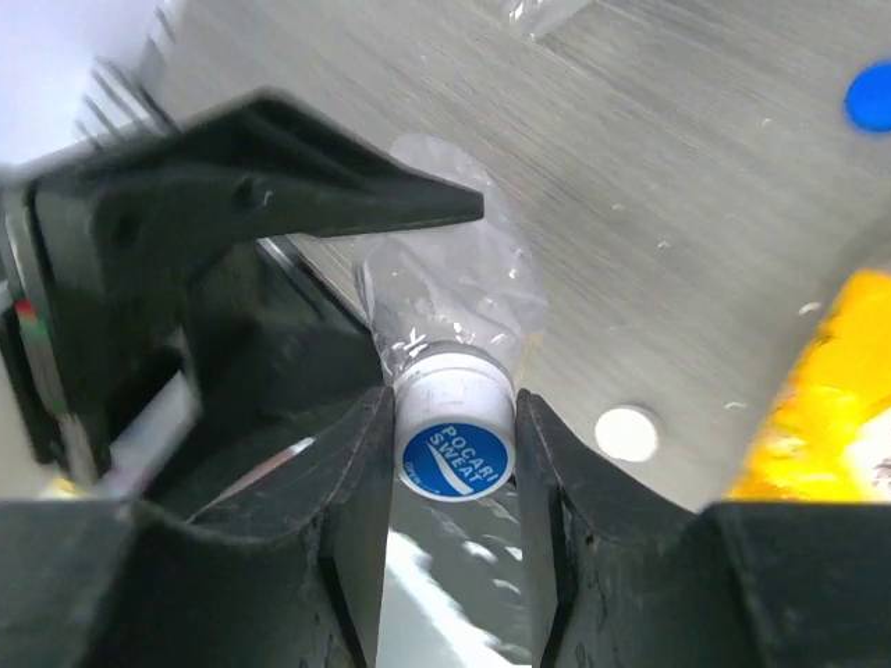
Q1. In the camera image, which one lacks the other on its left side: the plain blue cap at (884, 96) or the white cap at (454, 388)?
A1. The white cap

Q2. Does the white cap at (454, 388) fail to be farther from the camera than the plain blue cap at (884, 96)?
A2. Yes

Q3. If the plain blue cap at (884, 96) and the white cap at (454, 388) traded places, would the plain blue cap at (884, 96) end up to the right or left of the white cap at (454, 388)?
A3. Left

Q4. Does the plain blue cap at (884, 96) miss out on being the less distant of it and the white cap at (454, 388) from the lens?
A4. Yes

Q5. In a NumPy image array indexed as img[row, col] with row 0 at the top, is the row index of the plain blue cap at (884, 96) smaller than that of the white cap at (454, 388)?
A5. Yes

